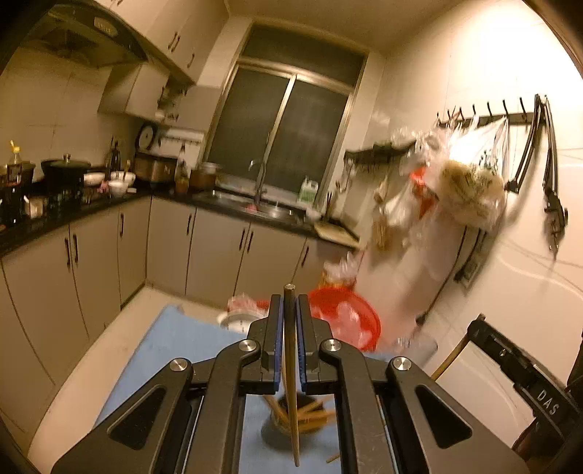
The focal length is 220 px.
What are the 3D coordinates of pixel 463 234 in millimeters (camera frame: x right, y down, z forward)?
(561, -28, 565)

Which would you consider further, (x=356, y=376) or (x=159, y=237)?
(x=159, y=237)

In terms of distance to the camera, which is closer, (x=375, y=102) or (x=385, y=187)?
(x=385, y=187)

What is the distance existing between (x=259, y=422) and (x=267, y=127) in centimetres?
197.6

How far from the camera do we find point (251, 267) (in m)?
1.477

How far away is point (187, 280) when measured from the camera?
1.498 meters

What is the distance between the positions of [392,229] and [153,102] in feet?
5.777

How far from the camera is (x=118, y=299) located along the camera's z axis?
1103 mm

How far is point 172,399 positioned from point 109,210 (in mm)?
1205

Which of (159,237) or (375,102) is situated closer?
(159,237)

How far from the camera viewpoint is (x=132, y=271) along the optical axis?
1.247 meters

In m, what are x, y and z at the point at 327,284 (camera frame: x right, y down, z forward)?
(0.219, 0.244, 1.279)

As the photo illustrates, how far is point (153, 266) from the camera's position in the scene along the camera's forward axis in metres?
1.452

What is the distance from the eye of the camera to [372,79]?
154.7 centimetres

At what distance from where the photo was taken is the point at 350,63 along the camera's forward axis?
1569 millimetres

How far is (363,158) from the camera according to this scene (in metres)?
1.445

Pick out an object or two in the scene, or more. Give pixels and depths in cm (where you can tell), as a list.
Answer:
- round holder [280, 420]: 23.2 cm
- wooden chopstick [290, 364]
- blue mat [175, 343]: 40.3 cm
- red basket [346, 317]: 79.9 cm

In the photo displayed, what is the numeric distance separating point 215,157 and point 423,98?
66.38 inches
